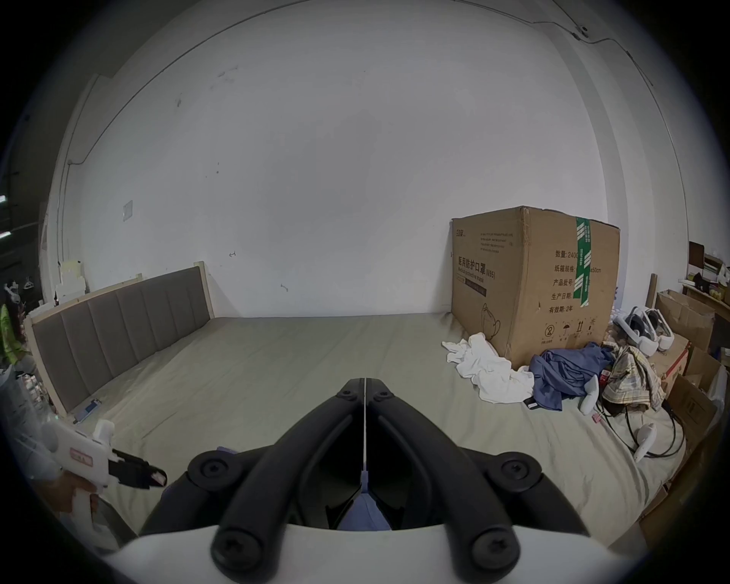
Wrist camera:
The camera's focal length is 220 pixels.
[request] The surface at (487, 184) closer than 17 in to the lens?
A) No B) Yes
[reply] A
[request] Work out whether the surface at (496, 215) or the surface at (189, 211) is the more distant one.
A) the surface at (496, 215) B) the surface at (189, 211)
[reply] B
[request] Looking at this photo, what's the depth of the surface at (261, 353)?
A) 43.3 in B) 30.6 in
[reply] B
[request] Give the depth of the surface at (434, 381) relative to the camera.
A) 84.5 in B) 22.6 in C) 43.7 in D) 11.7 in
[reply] B
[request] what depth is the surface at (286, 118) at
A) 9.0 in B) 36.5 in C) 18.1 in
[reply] B
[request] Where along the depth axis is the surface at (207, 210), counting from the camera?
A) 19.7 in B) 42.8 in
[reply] B
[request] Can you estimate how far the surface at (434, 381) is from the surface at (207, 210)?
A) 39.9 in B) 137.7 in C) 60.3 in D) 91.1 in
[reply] C
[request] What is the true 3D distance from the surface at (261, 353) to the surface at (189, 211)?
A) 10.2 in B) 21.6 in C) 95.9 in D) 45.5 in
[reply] D
